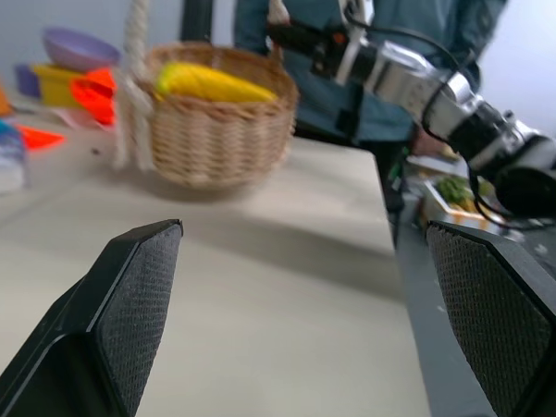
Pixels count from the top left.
Point column 303, row 36 and the person at column 405, row 9 sit about 42.7 centimeters from each other.
Of point column 544, row 303 and the person at column 405, row 9, the one sitting further away is the person at column 405, row 9.
A straight line from point column 554, row 158 to point column 372, row 229 would be 18.7 centimeters long.
Behind point column 554, row 158, at a greater camera distance, sits point column 372, row 229, by 10.9 centimeters.
Relative to the camera, point column 303, row 36 sits at a depth of 43.2 centimeters.
The distance separating point column 55, row 203 and point column 495, row 356 is roughly 40.5 centimeters.
Comparing point column 55, row 203 and point column 495, row 356, the more distant object is point column 55, row 203.
Along the camera's viewing axis, point column 38, row 206 is 36.1 centimeters out.
